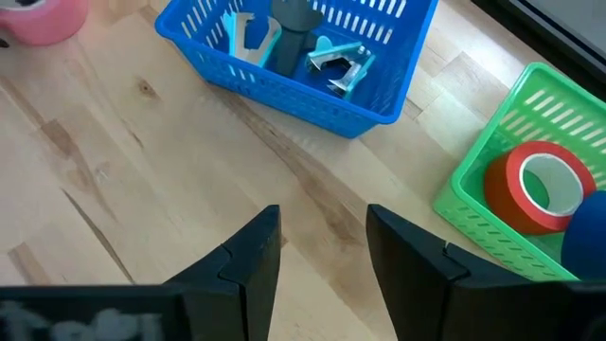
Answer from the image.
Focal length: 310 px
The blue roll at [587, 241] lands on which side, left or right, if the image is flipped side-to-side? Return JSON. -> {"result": "left"}
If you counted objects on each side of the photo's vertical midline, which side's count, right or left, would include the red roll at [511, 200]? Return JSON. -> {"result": "right"}
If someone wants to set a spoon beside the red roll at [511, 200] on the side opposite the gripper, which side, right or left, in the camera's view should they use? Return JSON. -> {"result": "right"}
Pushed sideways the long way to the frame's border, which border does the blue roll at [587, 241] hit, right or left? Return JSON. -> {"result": "left"}
